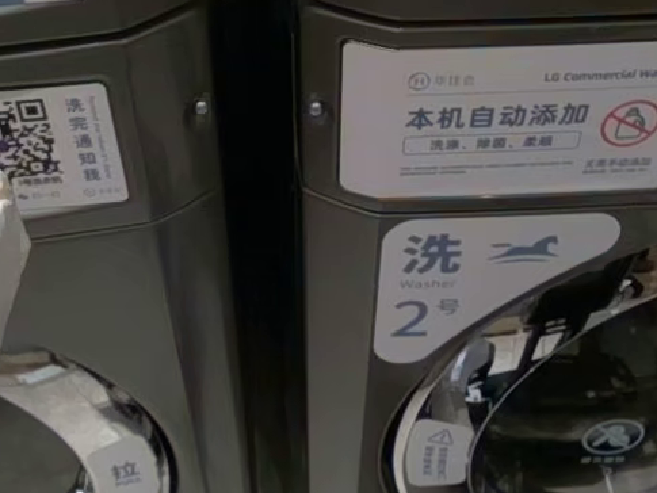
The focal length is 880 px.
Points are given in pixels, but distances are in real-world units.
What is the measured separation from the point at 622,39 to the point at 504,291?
206 millimetres

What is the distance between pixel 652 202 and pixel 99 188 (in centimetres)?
34.2

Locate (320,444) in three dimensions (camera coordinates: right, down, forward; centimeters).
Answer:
(-1.1, 18.1, 79.0)

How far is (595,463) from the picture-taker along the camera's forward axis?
836 mm

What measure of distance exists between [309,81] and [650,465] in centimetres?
55.4

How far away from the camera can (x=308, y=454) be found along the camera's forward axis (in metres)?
0.817

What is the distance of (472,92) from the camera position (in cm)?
48.5

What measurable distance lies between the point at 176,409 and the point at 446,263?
10.44 inches

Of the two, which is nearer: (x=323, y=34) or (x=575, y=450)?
(x=323, y=34)

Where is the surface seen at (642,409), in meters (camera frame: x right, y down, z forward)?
(0.272, 0.144, 0.780)

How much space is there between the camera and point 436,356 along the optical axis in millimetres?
670

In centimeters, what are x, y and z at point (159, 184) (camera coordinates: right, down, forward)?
(-10.5, -3.7, 52.4)

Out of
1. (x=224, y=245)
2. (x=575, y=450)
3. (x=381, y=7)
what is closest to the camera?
(x=381, y=7)

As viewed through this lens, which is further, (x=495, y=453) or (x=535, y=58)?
(x=495, y=453)

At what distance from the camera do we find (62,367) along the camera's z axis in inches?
25.12

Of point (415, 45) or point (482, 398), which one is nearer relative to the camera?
point (415, 45)

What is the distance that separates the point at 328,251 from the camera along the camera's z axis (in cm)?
59.2

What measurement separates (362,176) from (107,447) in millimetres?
355

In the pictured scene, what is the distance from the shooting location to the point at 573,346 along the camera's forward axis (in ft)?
2.277

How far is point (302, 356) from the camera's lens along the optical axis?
710mm

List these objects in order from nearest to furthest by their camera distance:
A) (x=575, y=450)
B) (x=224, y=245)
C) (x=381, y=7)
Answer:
(x=381, y=7)
(x=224, y=245)
(x=575, y=450)

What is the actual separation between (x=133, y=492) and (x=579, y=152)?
50.2cm

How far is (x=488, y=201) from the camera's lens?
549mm
